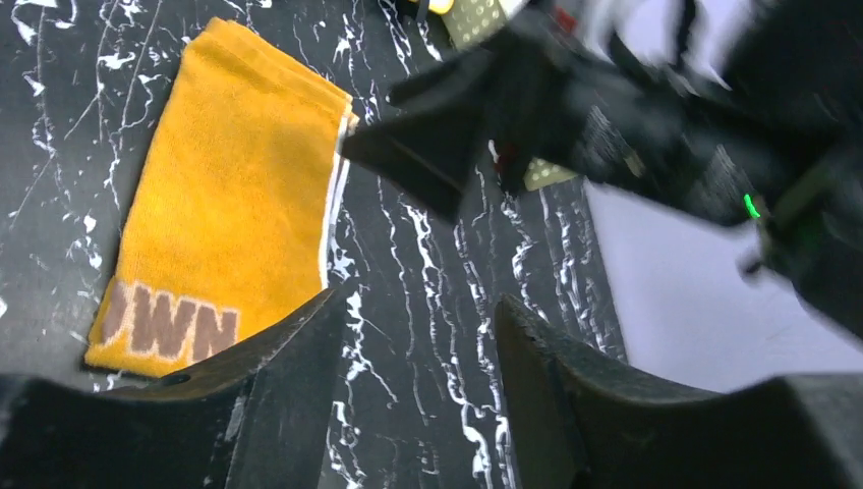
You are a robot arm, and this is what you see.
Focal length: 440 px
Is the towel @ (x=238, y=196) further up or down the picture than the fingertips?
up
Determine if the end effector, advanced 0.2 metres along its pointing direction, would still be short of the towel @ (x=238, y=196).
no
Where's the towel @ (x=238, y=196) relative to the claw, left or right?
left
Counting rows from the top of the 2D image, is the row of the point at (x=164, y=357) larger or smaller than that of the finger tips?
larger
